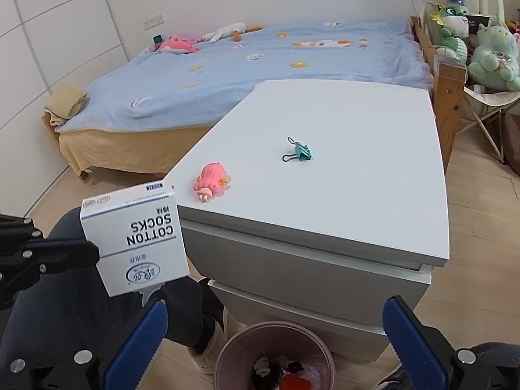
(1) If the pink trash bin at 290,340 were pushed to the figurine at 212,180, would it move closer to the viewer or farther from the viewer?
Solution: Closer.
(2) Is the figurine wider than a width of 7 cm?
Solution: Nope.
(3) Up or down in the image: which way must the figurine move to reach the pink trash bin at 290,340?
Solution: Down.
